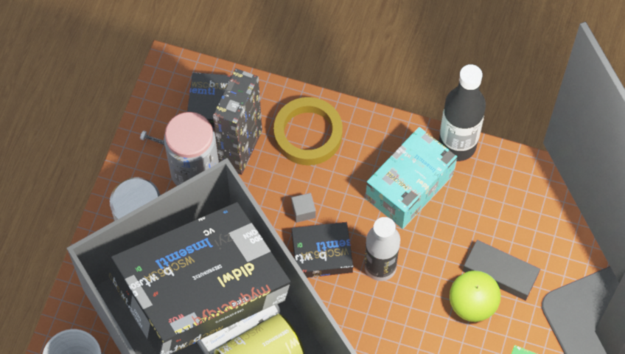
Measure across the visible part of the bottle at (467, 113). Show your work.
True size ~ 5.8 cm
Edges: (443, 109), (483, 116)
Size in the image = sqrt((483 - 443)**2 + (116 - 109)**2) = 41 px
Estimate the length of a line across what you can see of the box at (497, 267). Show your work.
True size ~ 10.3 cm
Edges: (469, 255), (533, 284)
Size in the image = sqrt((533 - 469)**2 + (284 - 255)**2) = 70 px
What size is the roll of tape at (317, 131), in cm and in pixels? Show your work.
True size ~ 10.5 cm
Edges: (274, 131), (342, 131)
Size in the image = 342 - 274 = 68 px
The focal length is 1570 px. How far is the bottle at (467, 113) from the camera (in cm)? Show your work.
Depth = focal length * true size / size in the image = 1570 * 5.8 / 41 = 222.1 cm
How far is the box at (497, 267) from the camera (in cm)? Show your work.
Depth = focal length * true size / size in the image = 1570 * 10.3 / 70 = 231.0 cm
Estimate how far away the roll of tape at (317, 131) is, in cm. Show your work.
Depth = focal length * true size / size in the image = 1570 * 10.5 / 68 = 242.4 cm
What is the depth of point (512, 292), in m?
2.328
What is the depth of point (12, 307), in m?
3.220
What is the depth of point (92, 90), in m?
3.423
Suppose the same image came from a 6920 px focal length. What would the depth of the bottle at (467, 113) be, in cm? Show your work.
Depth = focal length * true size / size in the image = 6920 * 5.8 / 41 = 978.9 cm
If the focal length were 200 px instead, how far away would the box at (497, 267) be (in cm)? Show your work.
Depth = focal length * true size / size in the image = 200 * 10.3 / 70 = 29.4 cm
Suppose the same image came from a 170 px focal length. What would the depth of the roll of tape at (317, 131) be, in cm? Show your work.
Depth = focal length * true size / size in the image = 170 * 10.5 / 68 = 26.2 cm
